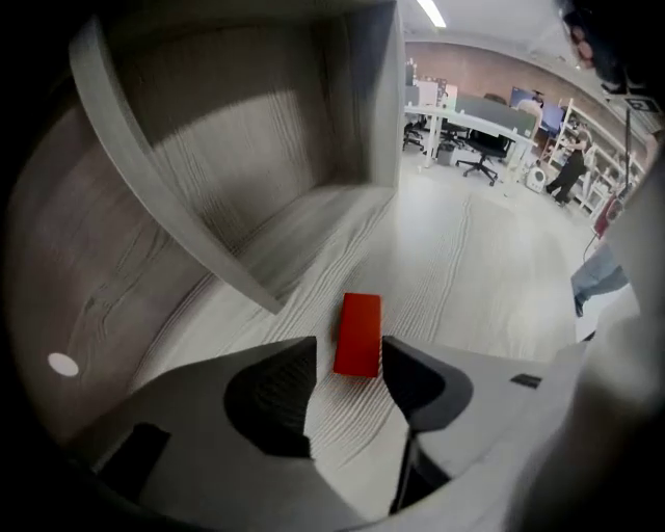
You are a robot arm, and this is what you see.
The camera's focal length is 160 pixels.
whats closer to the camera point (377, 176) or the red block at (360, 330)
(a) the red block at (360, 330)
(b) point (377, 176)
a
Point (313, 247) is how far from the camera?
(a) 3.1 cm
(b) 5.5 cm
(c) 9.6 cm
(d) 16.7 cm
d
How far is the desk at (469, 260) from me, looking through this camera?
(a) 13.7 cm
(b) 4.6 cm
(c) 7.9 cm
a
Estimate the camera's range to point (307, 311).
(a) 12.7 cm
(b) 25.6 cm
a
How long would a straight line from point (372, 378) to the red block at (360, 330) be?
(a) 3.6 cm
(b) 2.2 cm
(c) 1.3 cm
a
